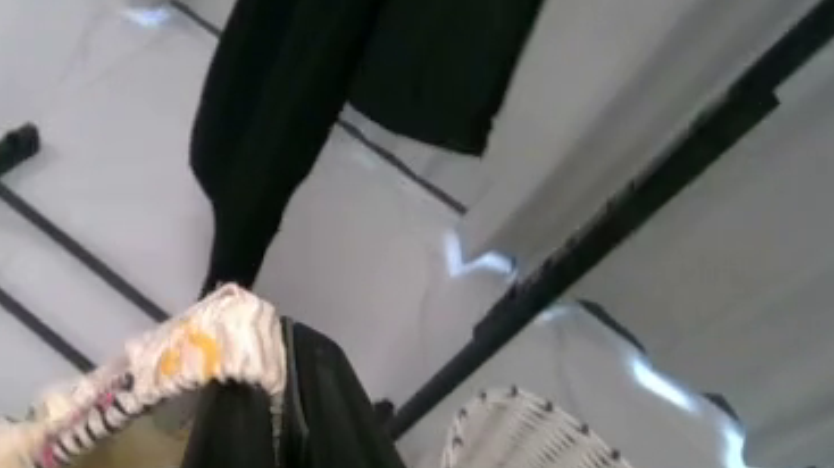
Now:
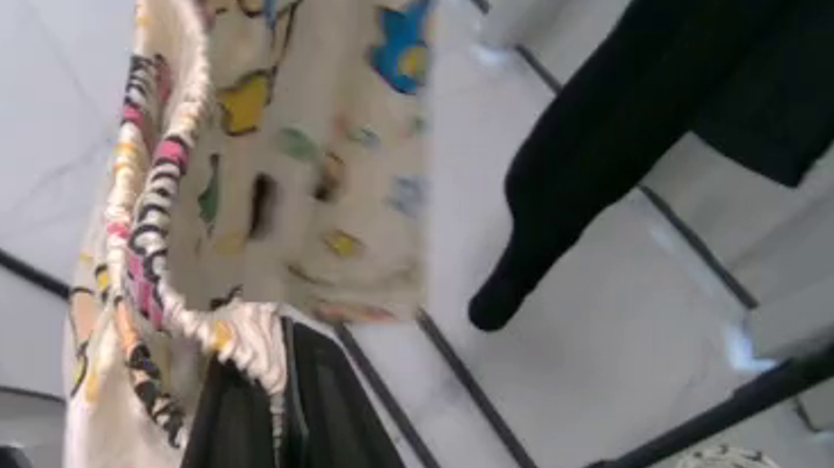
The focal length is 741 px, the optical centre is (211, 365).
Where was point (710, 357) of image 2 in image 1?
[438, 266]
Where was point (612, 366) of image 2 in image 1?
[355, 303]
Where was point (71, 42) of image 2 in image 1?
out of view
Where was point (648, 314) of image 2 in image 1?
[371, 240]
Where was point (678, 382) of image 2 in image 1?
[416, 298]
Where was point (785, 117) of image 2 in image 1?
[449, 74]
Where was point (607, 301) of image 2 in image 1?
[332, 238]
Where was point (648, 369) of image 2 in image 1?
[387, 294]
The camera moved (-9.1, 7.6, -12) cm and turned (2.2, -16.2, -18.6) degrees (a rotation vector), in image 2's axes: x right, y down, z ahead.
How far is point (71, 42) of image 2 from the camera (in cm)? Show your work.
In image 1: out of view, so can't triangulate
Estimated depth: about 138.2 cm
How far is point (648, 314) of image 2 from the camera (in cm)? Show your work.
In image 1: (371, 240)
Lens distortion: small
Without the rotation = (371, 240) rotated by (-2.2, 16.2, 18.6) degrees = (638, 356)
Parallax in y = 356 - 314 = 42 px
Pixels from centre = 356 - 365 = -9 px
Depth = (focal length * move down - pixels from centre * move ahead) / parallax = (741 * 7.6 - (-9) * (-12)) / 42 = (5631.6 - 108) / 42 = 5523.6 / 42 = 131.5 cm
